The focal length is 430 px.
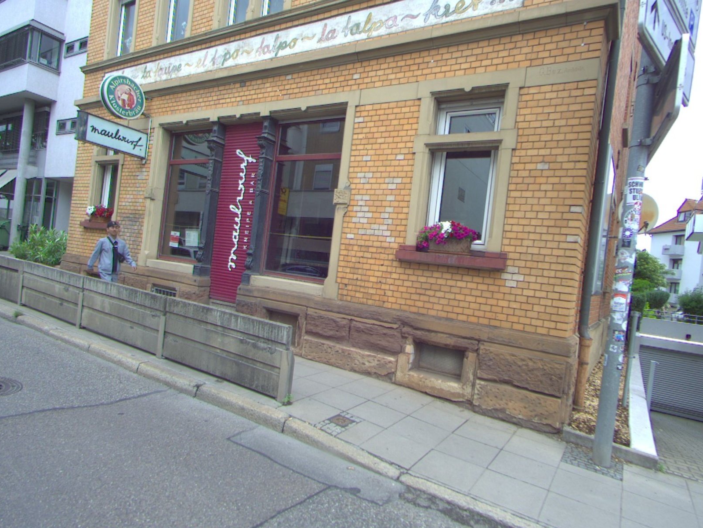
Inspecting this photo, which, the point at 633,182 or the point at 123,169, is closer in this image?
the point at 633,182

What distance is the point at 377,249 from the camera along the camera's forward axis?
6.02m

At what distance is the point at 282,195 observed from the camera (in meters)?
7.77

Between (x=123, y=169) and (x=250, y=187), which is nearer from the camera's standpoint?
(x=250, y=187)

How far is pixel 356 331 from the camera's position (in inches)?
237

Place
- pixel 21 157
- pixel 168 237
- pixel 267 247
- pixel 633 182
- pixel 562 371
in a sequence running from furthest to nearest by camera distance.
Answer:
pixel 21 157 → pixel 168 237 → pixel 267 247 → pixel 562 371 → pixel 633 182

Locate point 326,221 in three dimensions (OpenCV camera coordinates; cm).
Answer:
(-70, -115, 1234)

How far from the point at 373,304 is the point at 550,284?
230cm

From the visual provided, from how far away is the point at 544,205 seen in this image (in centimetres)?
488

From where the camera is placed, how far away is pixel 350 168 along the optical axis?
20.8ft

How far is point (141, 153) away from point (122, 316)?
166 inches

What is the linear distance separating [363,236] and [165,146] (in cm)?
531

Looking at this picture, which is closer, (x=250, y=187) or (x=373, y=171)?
(x=373, y=171)

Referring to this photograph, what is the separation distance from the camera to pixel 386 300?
231 inches

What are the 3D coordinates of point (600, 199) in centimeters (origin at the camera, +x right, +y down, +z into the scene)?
(301, -75, 514)

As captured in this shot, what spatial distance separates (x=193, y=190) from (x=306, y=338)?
8.21m

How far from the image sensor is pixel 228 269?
7.95m

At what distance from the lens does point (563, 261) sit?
472 cm

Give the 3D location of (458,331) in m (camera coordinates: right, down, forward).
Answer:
(1.30, 0.79, 5.22)

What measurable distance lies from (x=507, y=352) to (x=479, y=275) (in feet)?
3.06

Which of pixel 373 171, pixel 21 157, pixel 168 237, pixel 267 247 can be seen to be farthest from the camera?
pixel 21 157

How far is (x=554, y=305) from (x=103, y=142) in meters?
8.36

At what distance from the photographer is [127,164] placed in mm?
9574
